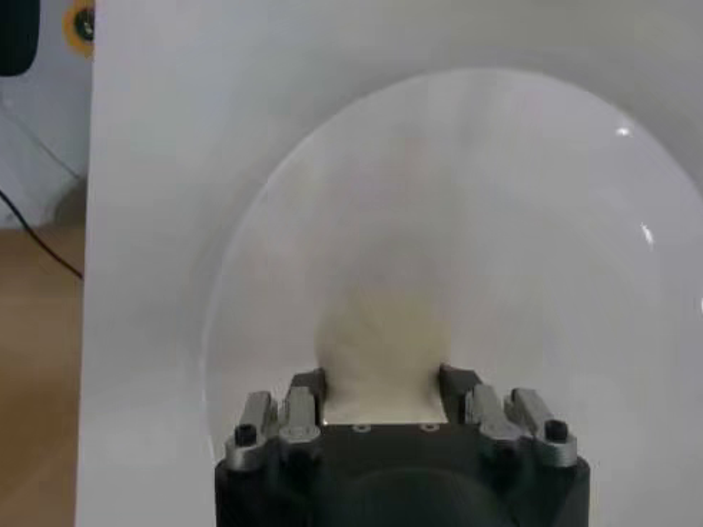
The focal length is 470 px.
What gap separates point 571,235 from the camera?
0.897 feet

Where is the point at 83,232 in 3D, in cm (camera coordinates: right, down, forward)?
(-53.3, -6.1, 94.8)

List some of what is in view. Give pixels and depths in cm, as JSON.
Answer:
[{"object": "bun", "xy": [380, 331], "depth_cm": 25.9}]

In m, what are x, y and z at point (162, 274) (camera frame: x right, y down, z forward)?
(-0.097, 0.006, 0.244)

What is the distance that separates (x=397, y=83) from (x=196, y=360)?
0.577 ft

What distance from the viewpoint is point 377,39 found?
0.263m

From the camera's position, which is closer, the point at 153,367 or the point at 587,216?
the point at 153,367

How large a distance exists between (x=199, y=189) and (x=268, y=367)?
0.323 ft

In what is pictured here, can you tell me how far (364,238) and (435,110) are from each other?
76 millimetres

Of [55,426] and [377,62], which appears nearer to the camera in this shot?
[377,62]

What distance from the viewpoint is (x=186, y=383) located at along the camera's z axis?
0.805 feet

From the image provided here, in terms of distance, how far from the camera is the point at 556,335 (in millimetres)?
275

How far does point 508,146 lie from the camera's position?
259 mm

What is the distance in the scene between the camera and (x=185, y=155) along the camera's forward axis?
246mm

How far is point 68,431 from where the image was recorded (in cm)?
95.3

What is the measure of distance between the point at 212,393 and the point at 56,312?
890 mm

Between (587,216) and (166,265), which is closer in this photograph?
(166,265)

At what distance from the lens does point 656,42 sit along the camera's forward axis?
293 mm
